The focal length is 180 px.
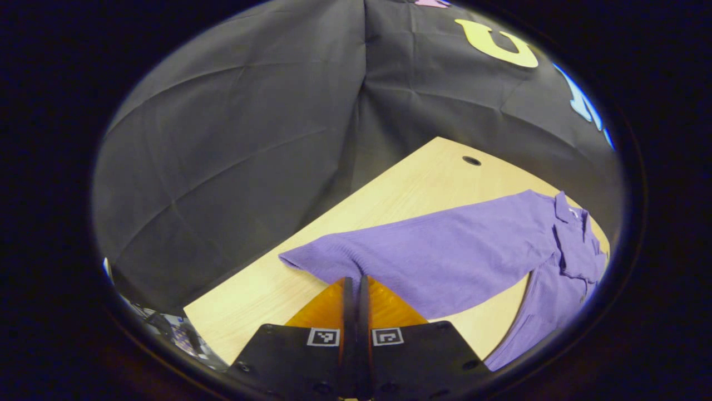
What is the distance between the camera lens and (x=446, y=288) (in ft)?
0.496

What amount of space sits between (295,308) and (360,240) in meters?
0.115

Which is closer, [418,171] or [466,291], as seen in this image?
[466,291]

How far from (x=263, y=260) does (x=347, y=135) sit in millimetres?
842

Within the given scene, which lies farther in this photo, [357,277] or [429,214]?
[429,214]

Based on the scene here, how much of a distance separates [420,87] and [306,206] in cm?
80.9

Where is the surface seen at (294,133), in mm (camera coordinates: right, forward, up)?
(-246, 633, 322)

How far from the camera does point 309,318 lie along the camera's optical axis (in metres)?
0.079

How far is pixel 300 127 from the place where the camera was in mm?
642

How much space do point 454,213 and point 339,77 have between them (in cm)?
84.3

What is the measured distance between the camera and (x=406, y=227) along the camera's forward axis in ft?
0.732

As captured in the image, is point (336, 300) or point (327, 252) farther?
point (327, 252)

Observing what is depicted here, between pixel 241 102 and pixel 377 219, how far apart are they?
0.591 meters

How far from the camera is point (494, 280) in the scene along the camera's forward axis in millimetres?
145

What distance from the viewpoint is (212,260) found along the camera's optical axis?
0.509 m

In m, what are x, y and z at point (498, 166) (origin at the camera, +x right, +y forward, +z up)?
(0.454, 0.422, 0.135)

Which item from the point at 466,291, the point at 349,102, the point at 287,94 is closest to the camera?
the point at 466,291

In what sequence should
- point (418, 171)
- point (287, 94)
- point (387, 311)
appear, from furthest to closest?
point (287, 94), point (418, 171), point (387, 311)

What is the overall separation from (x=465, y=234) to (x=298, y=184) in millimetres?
703

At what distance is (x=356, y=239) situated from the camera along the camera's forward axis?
20.7 cm

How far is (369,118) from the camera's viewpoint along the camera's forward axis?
0.787m

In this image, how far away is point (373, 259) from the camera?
18.1 centimetres

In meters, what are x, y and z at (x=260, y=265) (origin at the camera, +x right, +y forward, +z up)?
(-0.119, 0.186, -0.087)
